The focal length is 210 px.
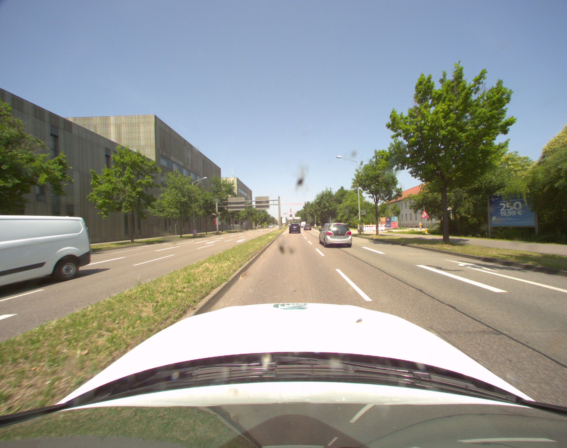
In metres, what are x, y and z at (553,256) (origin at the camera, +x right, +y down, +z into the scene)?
(10.06, 1.24, 8.01)

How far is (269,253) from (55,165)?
14.3 metres

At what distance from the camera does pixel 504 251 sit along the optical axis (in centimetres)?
947

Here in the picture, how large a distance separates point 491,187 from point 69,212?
4101 centimetres

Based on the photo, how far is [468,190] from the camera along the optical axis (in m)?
19.6

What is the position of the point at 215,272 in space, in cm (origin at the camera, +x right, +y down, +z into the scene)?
(-191, 131, 561)

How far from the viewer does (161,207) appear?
102ft

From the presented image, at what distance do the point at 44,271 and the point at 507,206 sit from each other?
26.7 meters

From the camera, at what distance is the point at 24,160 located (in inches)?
486

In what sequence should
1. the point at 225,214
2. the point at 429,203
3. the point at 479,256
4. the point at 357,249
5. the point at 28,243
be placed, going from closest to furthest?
the point at 28,243 → the point at 479,256 → the point at 357,249 → the point at 429,203 → the point at 225,214

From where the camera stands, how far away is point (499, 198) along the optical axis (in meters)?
17.5

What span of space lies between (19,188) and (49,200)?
11267mm

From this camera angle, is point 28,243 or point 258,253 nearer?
point 28,243

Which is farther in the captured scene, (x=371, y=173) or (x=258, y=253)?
(x=371, y=173)

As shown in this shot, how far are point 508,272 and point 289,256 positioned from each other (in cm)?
743

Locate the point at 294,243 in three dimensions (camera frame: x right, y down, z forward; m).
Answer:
(0.53, 1.59, 16.57)

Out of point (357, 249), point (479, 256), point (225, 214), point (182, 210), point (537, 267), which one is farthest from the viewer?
point (225, 214)

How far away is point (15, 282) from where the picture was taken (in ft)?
17.5

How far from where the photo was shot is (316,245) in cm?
1452

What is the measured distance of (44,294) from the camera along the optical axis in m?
5.05

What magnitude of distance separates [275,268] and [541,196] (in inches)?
702

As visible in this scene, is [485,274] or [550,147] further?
[550,147]

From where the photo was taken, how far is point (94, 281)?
6.23 meters
